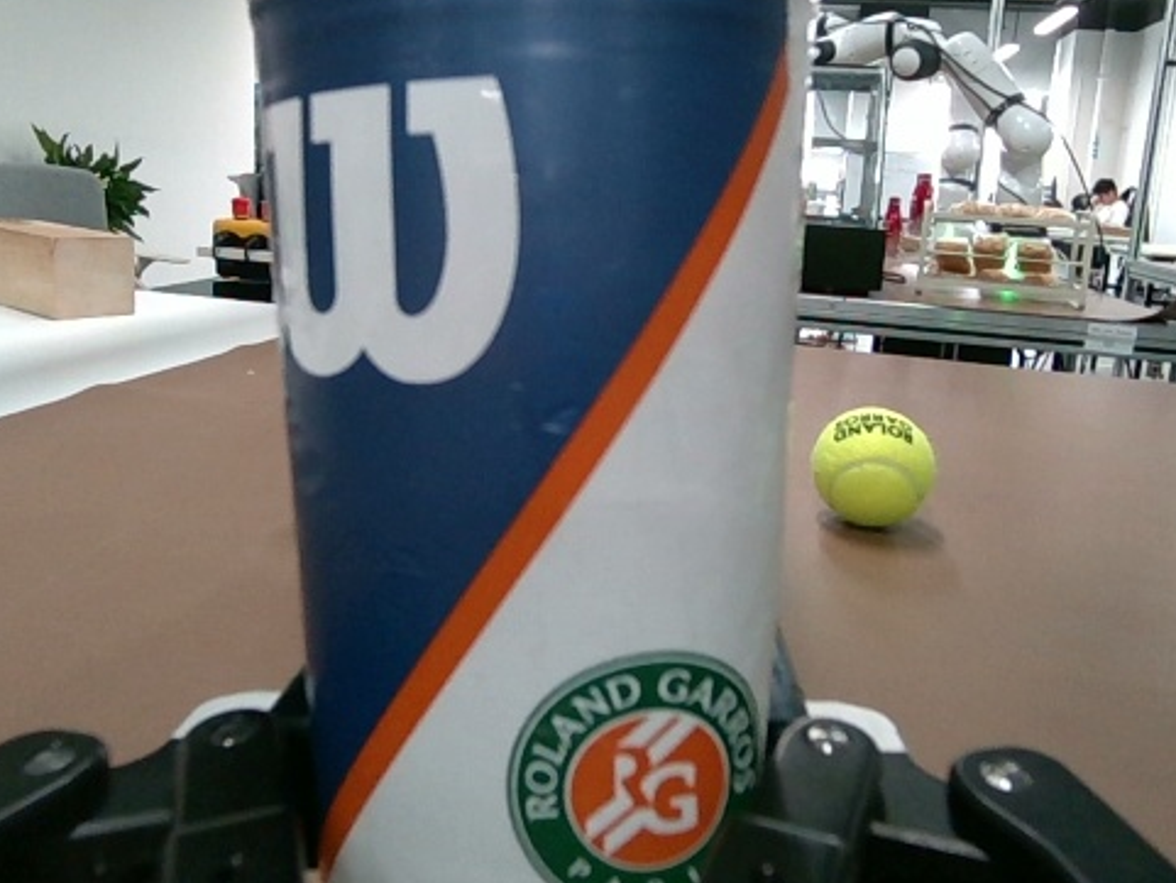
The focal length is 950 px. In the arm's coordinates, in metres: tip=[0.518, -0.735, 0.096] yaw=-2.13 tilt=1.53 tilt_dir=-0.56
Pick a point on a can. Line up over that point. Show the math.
Can: pixel (524, 294)
Going straight down, the gripper lands: below the picture
Error right in the picture ≈ -0.003 m
Error up in the picture ≈ -0.062 m (measured in the arm's xy plane; from this camera angle, the point appears above the landing spot)
Picture right, in the arm's axes = (cos(yaw), sin(yaw)) = (cos(-2.13), sin(-2.13)) = (-0.531, -0.848)
Picture up, in the arm's axes = (-sin(yaw), cos(yaw)) = (0.848, -0.531)
Move = error right · picture right + error up · picture up = -0.003 · (-0.531, -0.848) + (-0.062) · (0.848, -0.531) = (-0.051, 0.035) m
Goal = tip + move = (0.518, -0.735) + (-0.051, 0.035) = (0.467, -0.700) m
Length of the move = √((-0.051)² + 0.035²) = 0.062 m
Already lined up (within 0.02 m)? 0.062 ≥ 0.02, so no
